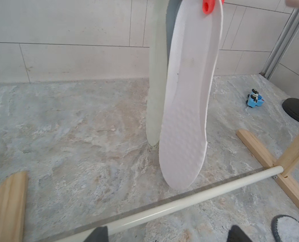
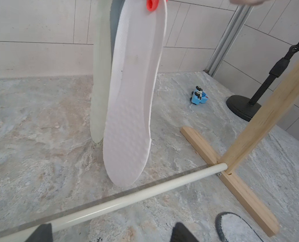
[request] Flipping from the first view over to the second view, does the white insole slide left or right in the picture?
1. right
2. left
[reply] 2
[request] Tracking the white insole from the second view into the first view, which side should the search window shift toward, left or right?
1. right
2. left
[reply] 1
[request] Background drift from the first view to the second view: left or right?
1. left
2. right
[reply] 1
